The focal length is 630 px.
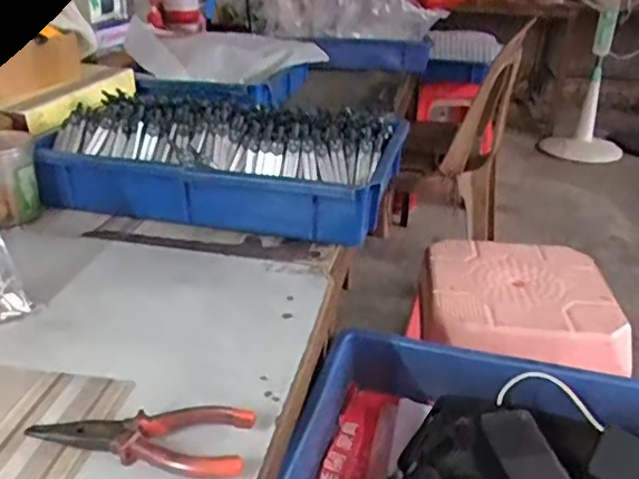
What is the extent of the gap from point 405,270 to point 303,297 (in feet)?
5.257

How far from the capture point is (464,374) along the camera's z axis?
2.196 ft

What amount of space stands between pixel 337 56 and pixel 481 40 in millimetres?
866

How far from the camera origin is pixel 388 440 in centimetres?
64.3

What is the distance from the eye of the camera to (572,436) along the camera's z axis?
64.8 cm

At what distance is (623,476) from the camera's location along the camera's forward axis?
53.6 cm

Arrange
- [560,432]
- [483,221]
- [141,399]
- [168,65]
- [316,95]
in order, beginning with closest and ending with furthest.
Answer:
[141,399] → [560,432] → [168,65] → [316,95] → [483,221]

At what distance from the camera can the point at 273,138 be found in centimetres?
72.2

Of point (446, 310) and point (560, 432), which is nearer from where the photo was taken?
point (560, 432)

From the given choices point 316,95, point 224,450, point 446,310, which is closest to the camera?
point 224,450

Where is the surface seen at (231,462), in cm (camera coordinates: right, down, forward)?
(-5.5, 13.9, 38.8)

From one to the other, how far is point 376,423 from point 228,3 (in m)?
1.562

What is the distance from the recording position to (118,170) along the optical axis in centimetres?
71.2

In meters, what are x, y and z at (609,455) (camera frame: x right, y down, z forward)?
(0.253, 0.188, 0.545)

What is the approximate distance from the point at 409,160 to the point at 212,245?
1.049 metres

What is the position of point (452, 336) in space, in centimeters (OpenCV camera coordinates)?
(19.2, 14.1, 90.3)

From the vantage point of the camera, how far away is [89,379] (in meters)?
0.475

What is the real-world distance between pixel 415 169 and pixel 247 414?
132.9cm

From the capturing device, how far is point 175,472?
391 mm

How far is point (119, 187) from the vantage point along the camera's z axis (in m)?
0.721

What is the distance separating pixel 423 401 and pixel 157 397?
1.101ft

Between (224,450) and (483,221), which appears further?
(483,221)
